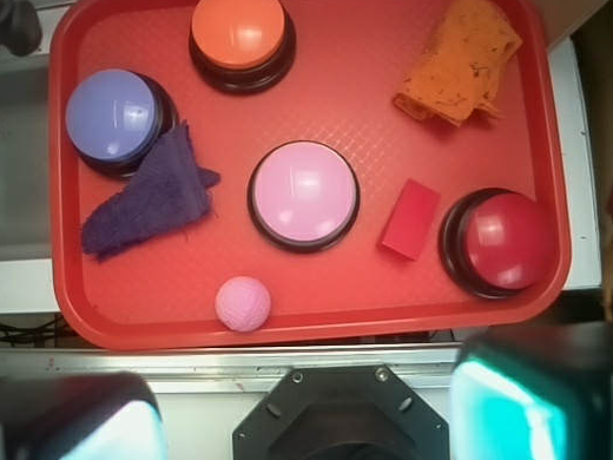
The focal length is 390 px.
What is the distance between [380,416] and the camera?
9.78 inches

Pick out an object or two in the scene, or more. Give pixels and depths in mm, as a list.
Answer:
- tray (304, 309): 305 mm

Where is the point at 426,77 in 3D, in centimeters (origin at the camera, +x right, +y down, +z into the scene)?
(9.1, -11.6, 29.8)

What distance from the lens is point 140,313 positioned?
0.30m

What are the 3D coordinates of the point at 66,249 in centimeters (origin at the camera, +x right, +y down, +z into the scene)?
(-18.8, 1.4, 29.7)

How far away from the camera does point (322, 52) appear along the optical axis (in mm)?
331

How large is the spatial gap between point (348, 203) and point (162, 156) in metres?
0.15

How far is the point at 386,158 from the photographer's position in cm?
32.1

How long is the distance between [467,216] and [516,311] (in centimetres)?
8.8

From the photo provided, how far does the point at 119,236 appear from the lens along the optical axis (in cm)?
30.4

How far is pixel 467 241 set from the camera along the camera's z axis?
0.28 meters

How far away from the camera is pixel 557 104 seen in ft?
1.11

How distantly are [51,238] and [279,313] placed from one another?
0.19m

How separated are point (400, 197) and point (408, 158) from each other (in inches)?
1.39

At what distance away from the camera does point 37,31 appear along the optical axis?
32.7 cm
